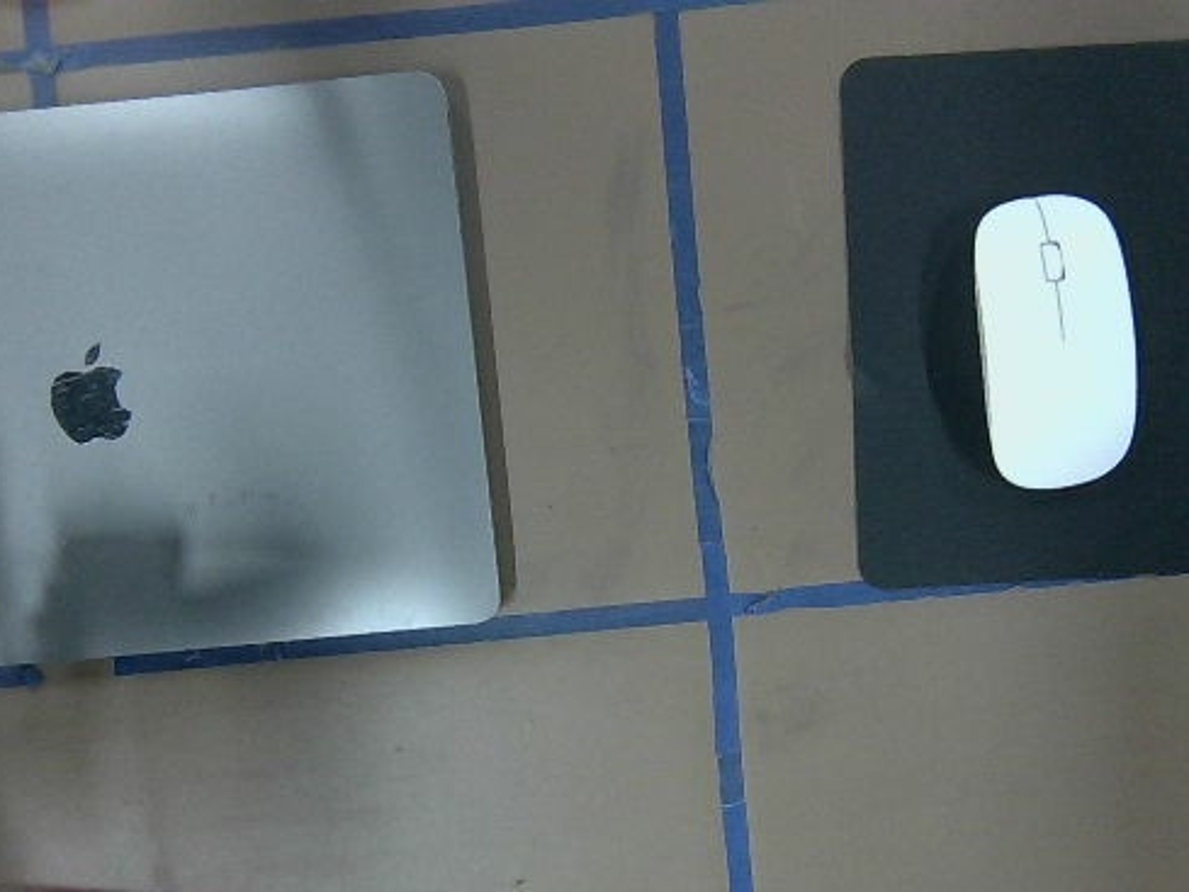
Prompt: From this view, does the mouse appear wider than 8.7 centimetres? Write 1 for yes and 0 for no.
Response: 0

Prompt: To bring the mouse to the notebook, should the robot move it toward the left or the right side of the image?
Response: Left.

